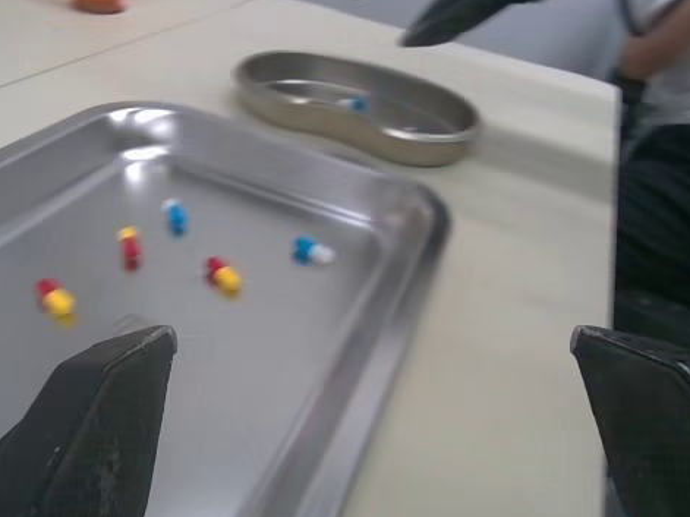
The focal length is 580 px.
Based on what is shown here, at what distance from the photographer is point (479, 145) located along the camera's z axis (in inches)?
17.02

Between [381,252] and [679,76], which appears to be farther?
[679,76]

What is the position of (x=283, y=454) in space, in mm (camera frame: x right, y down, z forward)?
(-20, 65, 187)

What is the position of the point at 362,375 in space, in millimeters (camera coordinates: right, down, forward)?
(6, 39, 189)

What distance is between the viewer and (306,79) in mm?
479

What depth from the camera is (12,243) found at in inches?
9.99

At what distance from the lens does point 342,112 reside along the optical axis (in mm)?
371

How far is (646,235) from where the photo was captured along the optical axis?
91.7 cm

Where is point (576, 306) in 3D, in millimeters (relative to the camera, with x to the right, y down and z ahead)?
(115, 24, 289)

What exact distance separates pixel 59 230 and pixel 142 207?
1.68 inches

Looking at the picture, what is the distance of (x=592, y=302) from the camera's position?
0.294 meters

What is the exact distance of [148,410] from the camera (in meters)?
0.085

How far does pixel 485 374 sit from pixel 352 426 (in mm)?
88

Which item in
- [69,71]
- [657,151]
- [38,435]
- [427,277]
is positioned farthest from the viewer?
[657,151]

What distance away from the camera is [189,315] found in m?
0.235

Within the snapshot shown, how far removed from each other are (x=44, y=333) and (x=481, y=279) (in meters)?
0.201

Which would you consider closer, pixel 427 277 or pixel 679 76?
pixel 427 277

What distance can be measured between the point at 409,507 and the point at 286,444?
4.5 cm

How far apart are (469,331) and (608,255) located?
126 millimetres

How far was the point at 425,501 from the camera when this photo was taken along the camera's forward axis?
185 mm

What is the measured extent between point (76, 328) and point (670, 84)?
42.28 inches

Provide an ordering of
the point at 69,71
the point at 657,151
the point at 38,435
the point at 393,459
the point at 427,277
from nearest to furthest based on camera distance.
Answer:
the point at 38,435 < the point at 393,459 < the point at 427,277 < the point at 69,71 < the point at 657,151

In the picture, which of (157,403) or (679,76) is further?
(679,76)
